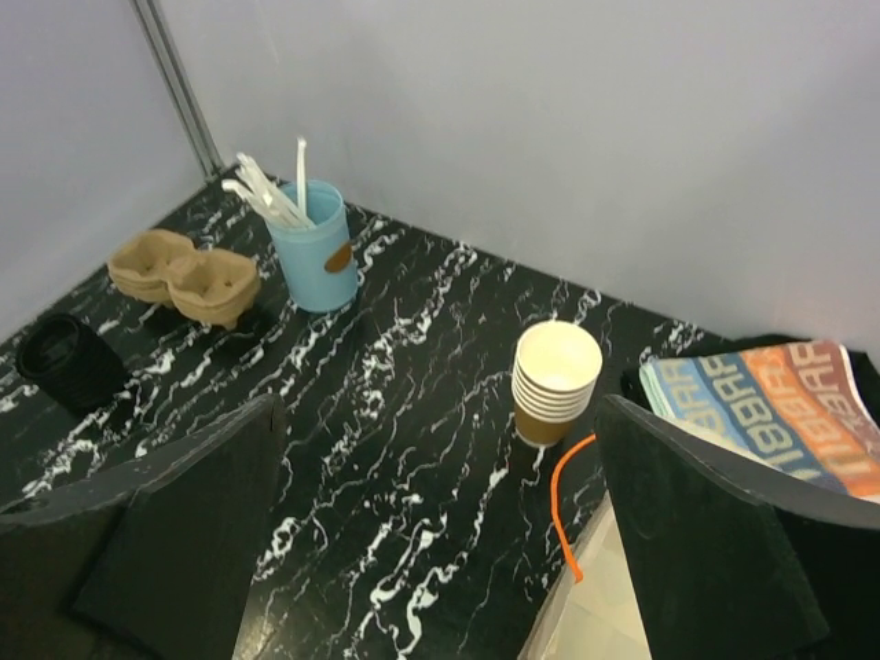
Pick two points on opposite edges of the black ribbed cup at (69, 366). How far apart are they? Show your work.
Real span: about 9.0 cm
Edge pixels: (49, 394), (94, 333)
Span in the image = sqrt((94 - 49)^2 + (394 - 333)^2) = 76 px
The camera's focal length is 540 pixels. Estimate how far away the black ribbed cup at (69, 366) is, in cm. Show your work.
Distance = focal length * real span / span in the image = 540 * 9.0 / 76 = 63.9 cm
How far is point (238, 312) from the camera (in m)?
0.750
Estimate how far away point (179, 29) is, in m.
0.844
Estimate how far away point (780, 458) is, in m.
0.588
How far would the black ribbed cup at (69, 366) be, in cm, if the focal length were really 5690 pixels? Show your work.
Distance = focal length * real span / span in the image = 5690 * 9.0 / 76 = 673.8 cm
